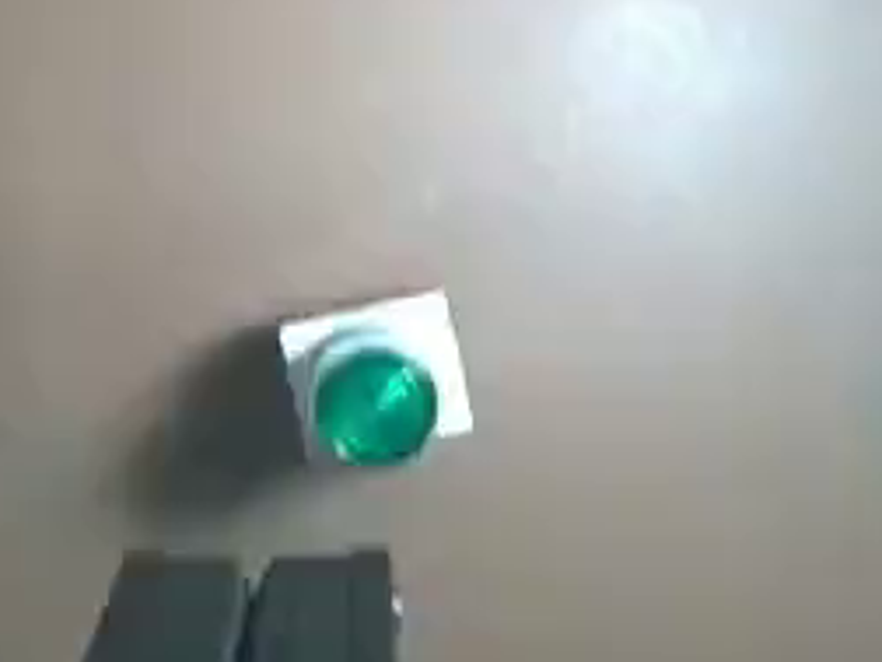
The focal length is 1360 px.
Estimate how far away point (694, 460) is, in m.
0.339
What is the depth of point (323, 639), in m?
0.124
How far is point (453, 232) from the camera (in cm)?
33.6
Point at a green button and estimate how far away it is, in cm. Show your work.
Location: (376, 404)
Edge pixels: (313, 404), (435, 404)
Apparent size = 435 − 313 = 122 px
True size ≈ 2.3 cm
Depth = focal length × true size / apparent size = 1360 × 2.3 / 122 = 25.6 cm
